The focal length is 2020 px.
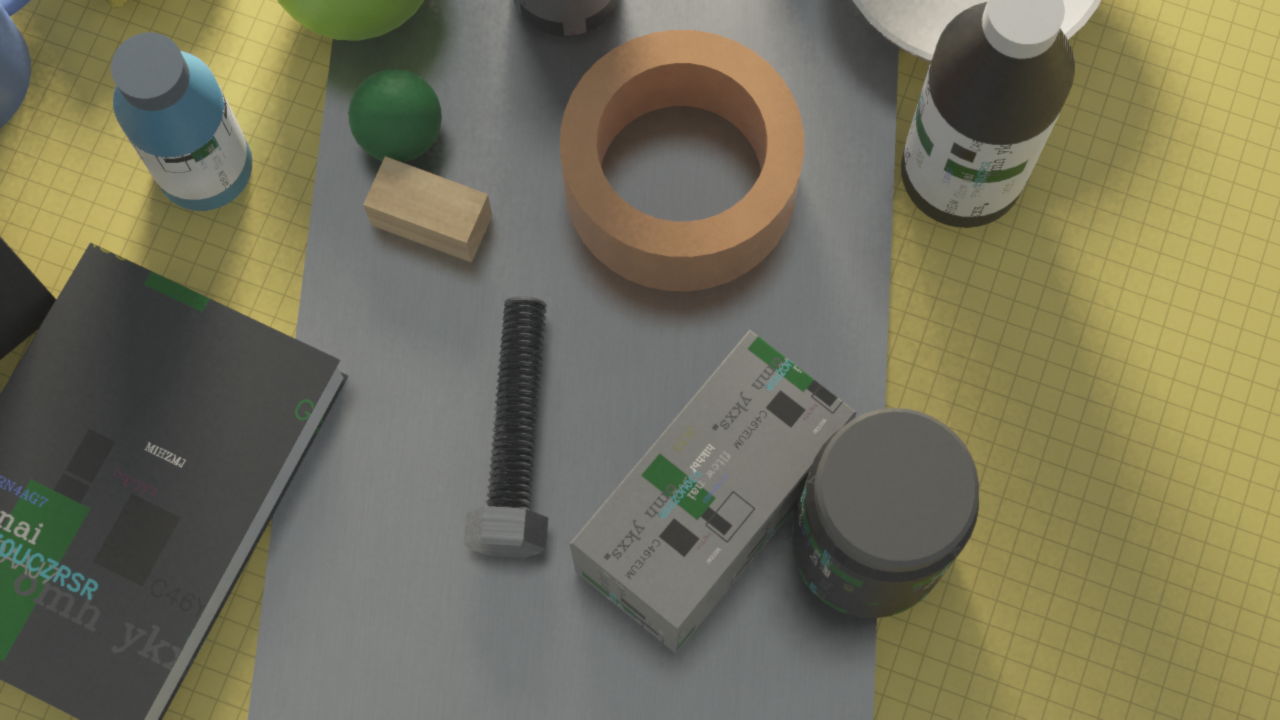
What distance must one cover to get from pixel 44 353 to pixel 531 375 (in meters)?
0.216

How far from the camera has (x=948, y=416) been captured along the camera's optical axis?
912 millimetres

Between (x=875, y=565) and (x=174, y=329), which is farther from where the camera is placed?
(x=174, y=329)

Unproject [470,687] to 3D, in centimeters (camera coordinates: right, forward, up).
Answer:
(-7.4, 87.8, -14.2)

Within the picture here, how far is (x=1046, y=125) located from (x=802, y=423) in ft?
0.524

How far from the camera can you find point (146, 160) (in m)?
0.893

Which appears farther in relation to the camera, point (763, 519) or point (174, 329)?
point (174, 329)

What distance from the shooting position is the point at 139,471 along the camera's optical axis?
0.879 metres

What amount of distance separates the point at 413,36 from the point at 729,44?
6.25 inches

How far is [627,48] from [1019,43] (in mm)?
200

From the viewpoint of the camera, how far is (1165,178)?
94.4 cm

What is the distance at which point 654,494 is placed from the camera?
835 mm

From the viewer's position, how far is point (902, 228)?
938mm

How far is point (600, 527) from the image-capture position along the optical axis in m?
0.831

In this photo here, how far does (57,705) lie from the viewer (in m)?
0.850

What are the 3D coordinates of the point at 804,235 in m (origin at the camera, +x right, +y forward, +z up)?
(0.076, 0.935, 0.058)

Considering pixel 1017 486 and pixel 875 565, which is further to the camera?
pixel 1017 486
